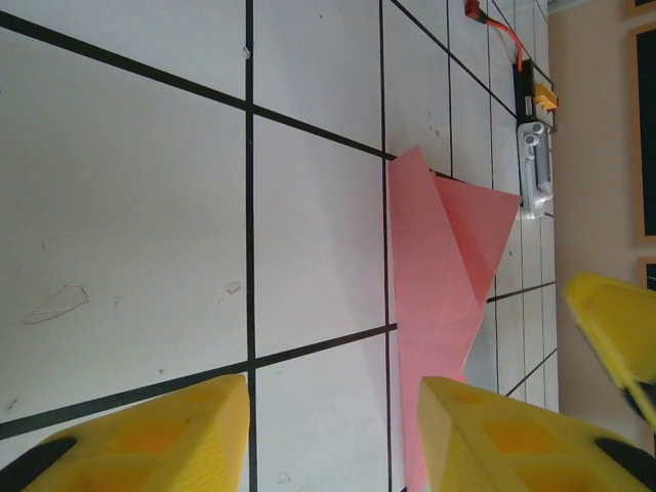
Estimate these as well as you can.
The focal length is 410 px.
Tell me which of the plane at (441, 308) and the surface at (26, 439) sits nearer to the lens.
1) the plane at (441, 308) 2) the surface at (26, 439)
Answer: 2)
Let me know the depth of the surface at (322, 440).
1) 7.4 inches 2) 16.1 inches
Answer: 1)
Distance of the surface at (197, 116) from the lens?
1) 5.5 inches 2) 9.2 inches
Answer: 1)
